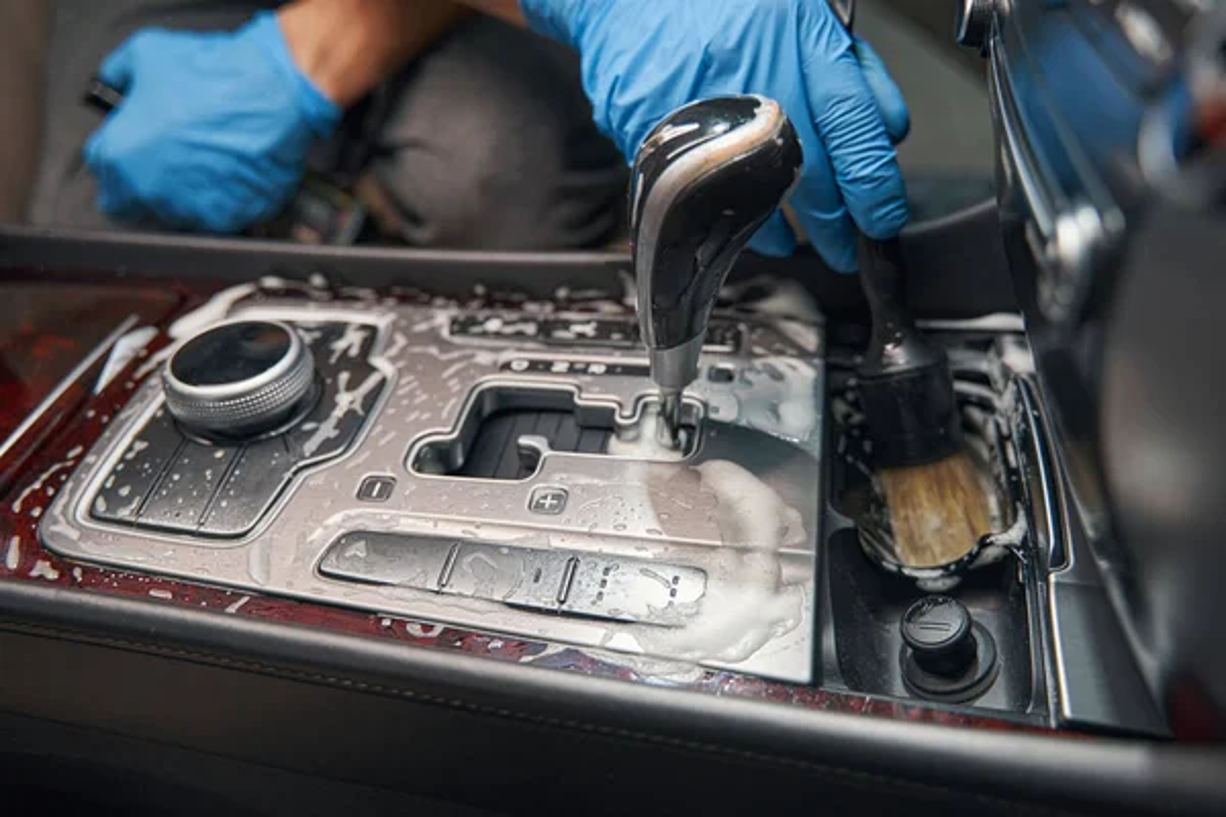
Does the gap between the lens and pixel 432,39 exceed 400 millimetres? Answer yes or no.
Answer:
yes
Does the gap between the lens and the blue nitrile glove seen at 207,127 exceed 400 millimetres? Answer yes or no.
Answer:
yes
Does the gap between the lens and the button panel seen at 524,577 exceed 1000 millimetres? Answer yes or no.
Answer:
no
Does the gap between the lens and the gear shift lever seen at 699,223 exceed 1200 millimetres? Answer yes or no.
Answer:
no
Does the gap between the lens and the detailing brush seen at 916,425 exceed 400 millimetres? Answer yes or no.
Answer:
yes
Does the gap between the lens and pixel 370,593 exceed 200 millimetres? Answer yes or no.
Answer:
yes
